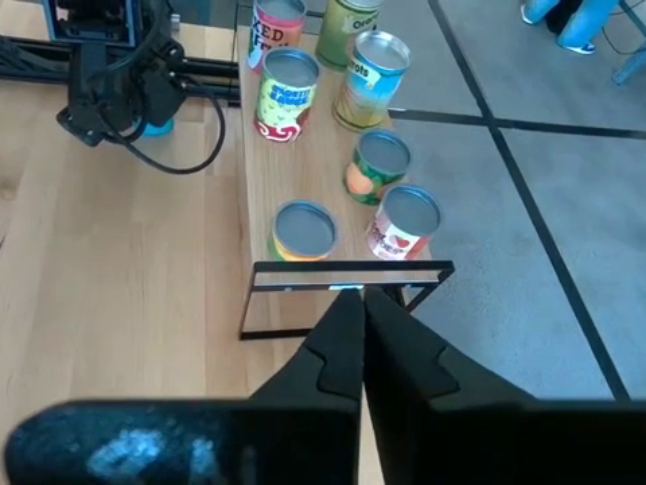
Seen from the camera, the surface at (423, 72) lies at a depth of 246 centimeters.
From the look of it, the surface at (518, 363) is 161 centimeters from the camera.
Seen from the camera, the surface at (202, 221) lies at a depth of 60 centimeters.
The distance of the surface at (181, 182) from the surface at (202, 221) is about 7 centimeters.
The distance from the surface at (580, 205) to the surface at (588, 37) is 151 centimeters.
The real-world distance between the surface at (423, 72) and the surface at (518, 363) is approximately 166 centimeters.
From where the picture was taken, the surface at (580, 205) is about 217 centimeters away.
The estimated depth of the surface at (181, 182) from the camera is 62 centimeters.
